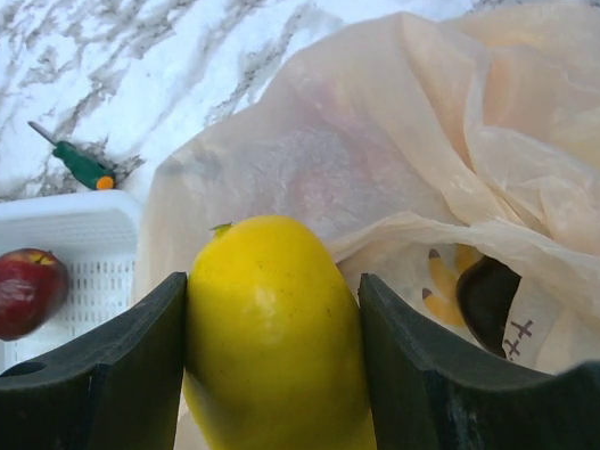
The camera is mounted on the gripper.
Q: I'd like to know which is nearer the camera: point (x=364, y=294) or the green-handled screwdriver @ (x=79, y=163). Reply in plain English.
A: Comparing point (x=364, y=294) and the green-handled screwdriver @ (x=79, y=163), the smaller distance from the camera belongs to point (x=364, y=294).
Q: Report the depth value at point (x=273, y=112). Reply in plain English.
A: The picture puts point (x=273, y=112) at a depth of 0.251 m.
Q: What's nearer the camera in this picture, point (x=72, y=25) or the yellow lemon-like fruit @ (x=264, y=327)? Reply in plain English.
A: Of point (x=72, y=25) and the yellow lemon-like fruit @ (x=264, y=327), the one in front from the camera's view is the yellow lemon-like fruit @ (x=264, y=327).
Q: Between point (x=204, y=356) and point (x=575, y=345), what's closest to the camera? Reply in plain English.
A: Between point (x=204, y=356) and point (x=575, y=345), the lens is nearest to point (x=204, y=356).
Q: Which object, point (x=106, y=43) or point (x=407, y=296), has more distance to the camera? Reply in plain English.
A: Of point (x=106, y=43) and point (x=407, y=296), the one with the larger depth is point (x=106, y=43).
Q: distance from the green-handled screwdriver @ (x=79, y=163) to the yellow lemon-like fruit @ (x=264, y=327)? Reply in plain English.
A: The 3D distance between the green-handled screwdriver @ (x=79, y=163) and the yellow lemon-like fruit @ (x=264, y=327) comes to 0.384 m.
Q: Quick check: how far is point (x=407, y=296) from point (x=273, y=112)? Reply in plain English.
A: The 3D distance between point (x=407, y=296) and point (x=273, y=112) comes to 0.155 m.
